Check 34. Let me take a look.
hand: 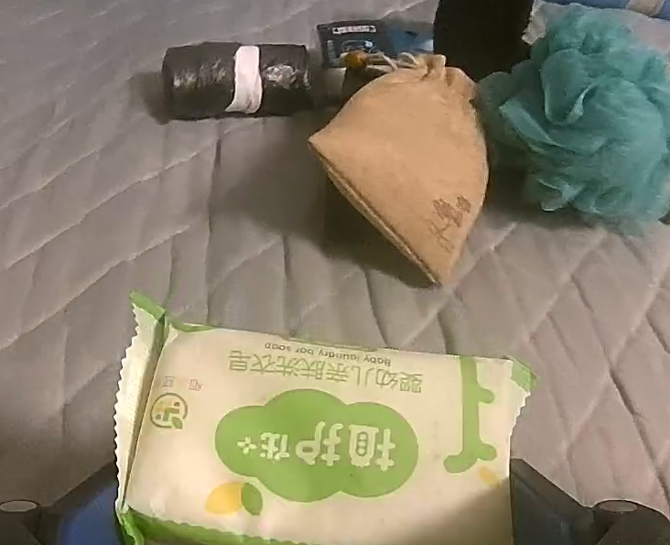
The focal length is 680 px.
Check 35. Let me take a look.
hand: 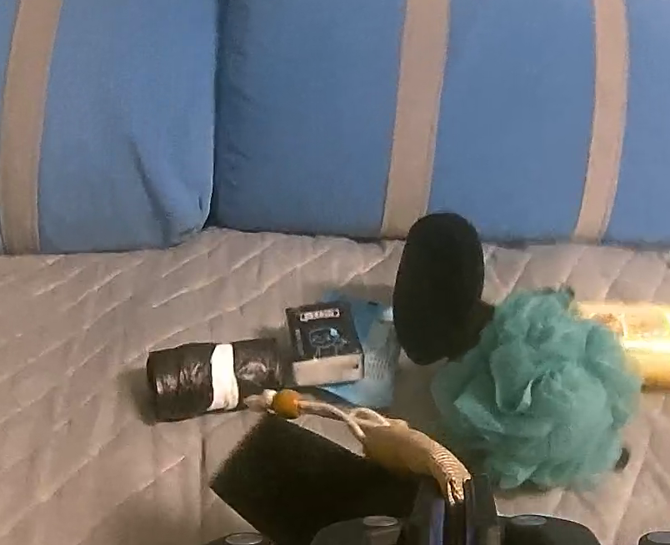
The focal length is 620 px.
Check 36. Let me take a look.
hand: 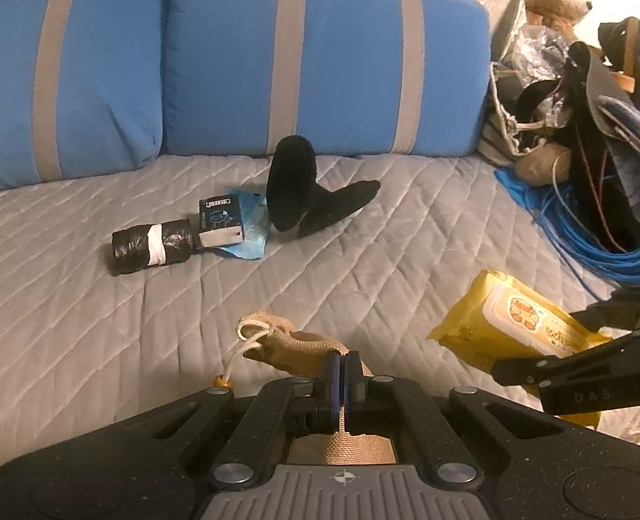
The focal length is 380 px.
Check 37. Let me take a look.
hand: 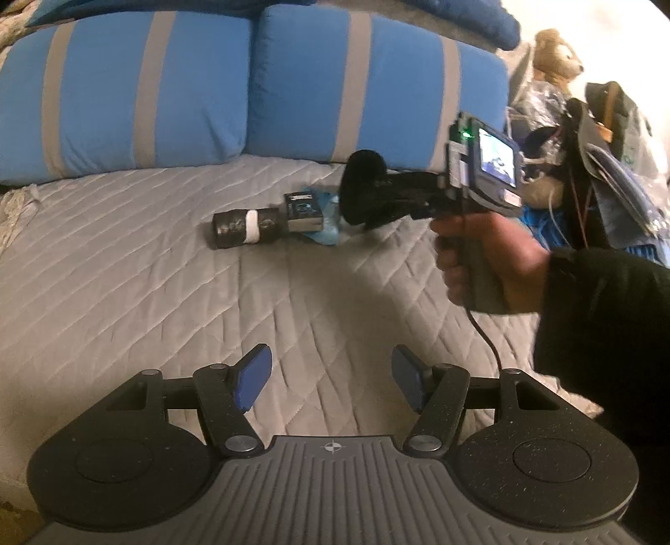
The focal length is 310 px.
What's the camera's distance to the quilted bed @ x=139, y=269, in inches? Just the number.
13.3

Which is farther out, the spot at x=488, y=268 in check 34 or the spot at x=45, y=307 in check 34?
spot at x=488, y=268 in check 34

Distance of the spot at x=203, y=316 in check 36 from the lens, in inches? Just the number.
13.9

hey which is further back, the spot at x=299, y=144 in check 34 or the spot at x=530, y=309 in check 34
spot at x=299, y=144 in check 34

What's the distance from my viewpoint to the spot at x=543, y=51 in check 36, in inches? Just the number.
24.0

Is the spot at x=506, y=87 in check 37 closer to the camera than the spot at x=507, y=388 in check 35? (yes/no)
No.

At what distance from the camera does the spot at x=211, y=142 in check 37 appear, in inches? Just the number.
19.5

